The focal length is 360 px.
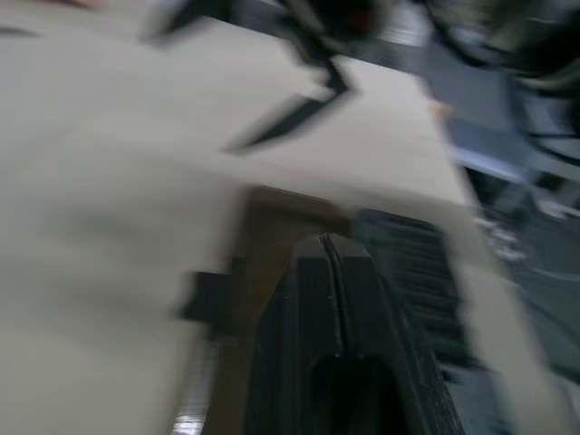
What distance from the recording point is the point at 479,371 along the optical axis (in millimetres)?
204

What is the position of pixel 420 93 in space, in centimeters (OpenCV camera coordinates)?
(22.0, -21.8, 59.5)

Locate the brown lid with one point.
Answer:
[273,236]

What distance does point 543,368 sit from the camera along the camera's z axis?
227mm

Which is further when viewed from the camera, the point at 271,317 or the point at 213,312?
the point at 213,312

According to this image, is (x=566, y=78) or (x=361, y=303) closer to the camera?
(x=361, y=303)

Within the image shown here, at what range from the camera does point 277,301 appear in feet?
0.222

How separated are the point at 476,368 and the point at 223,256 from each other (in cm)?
16.4

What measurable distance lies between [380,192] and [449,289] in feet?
0.380

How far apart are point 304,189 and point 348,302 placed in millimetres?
242

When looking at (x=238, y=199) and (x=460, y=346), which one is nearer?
(x=460, y=346)

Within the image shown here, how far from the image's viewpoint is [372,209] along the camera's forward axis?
11.41 inches

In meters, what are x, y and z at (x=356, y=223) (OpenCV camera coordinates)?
(0.051, 0.001, 0.276)

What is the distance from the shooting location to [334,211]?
0.289 meters

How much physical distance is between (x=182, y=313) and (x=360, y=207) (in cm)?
17.5

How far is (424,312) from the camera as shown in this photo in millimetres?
225

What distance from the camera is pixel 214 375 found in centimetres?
17.0

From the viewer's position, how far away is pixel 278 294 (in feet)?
0.229
